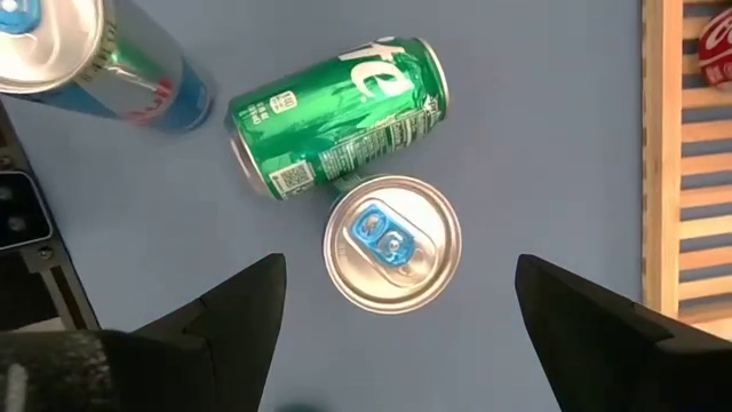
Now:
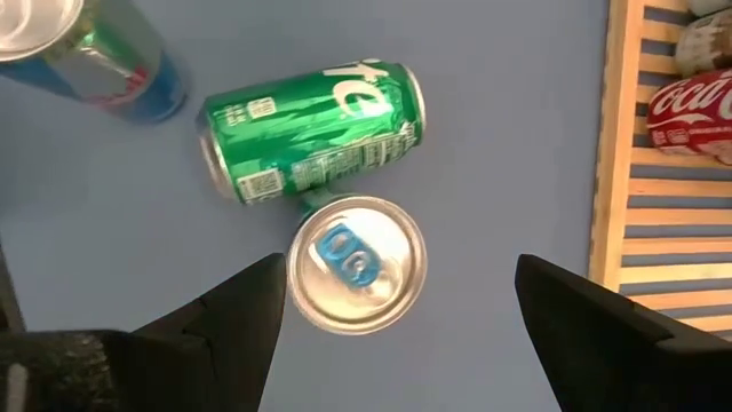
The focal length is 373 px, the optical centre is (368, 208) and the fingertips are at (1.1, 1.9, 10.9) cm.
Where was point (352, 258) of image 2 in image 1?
[385, 239]
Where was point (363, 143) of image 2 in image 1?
[387, 124]
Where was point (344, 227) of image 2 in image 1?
[375, 208]
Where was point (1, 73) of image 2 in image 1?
[44, 102]
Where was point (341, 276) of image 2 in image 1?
[376, 257]
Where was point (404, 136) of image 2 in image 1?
[428, 112]
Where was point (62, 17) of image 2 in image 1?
[87, 42]
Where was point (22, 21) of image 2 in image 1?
[53, 49]
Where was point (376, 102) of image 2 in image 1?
[396, 81]
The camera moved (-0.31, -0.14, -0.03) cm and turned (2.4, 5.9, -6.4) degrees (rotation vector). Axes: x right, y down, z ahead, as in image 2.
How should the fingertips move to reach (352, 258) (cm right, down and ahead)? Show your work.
In image 1: (385, 239)
Lens distortion: small
Without the rotation = (385, 239) rotated by (-2.4, -5.9, 6.4) degrees = (342, 254)
Shift in x = 342 - 352 = -10 px
Pixels from centre = 342 - 368 = -26 px
Depth = (focal length * move right - pixels from centre * move ahead) / shift = (373 * (-0.31) - (-26) * (-0.03)) / (-10) = (-115.63 - 0.78) / (-10) = -116.41 / (-10) = 11.6 cm
Right of the camera = (x - centre x) * depth / focal length = (352 - 368) * 11.6 / 373 = -0.5 cm
Down from the camera = (y - centre y) * depth / focal length = (258 - 208) * 11.6 / 373 = 1.6 cm
From the fingertips = (right, down, depth) - fingertips = (-0.5, 1.6, 11.6) - (1.1, 1.9, 10.9) = (-1.6, -0.3, 0.7) cm
Is that point where the fingertips would close? maybe
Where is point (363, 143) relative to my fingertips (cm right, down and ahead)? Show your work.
In image 1: (387, 124)
Lens distortion: small
Without the rotation = (387, 124) rotated by (-2.4, -5.9, 6.4) degrees = (357, 141)
Shift in x = 357 - 363 = -6 px, too small to triangulate
Estimated depth ≈ 19.8 cm
Right of the camera = (x - centre x) * depth / focal length = (363 - 368) * 19.8 / 373 = -0.3 cm
Down from the camera = (y - centre y) * depth / focal length = (143 - 208) * 19.8 / 373 = -3.5 cm
From the fingertips = (right, down, depth) - fingertips = (-0.3, -3.5, 19.8) - (1.1, 1.9, 10.9) = (-1.4, -5.4, 8.9) cm
Is that point where the fingertips would close? no
